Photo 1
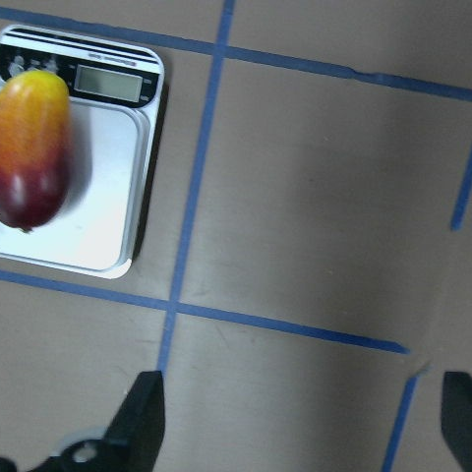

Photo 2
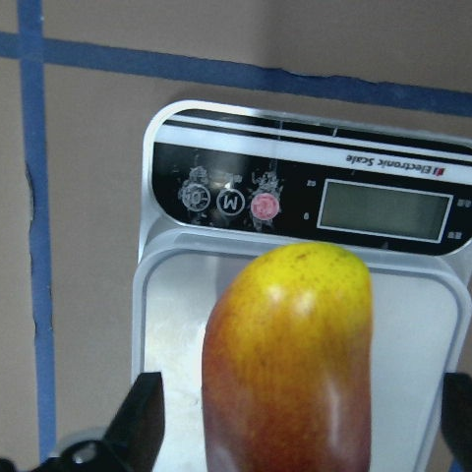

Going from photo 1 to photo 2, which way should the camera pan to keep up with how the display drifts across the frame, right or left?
Right.
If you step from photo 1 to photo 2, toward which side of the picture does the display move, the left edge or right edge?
Right edge.
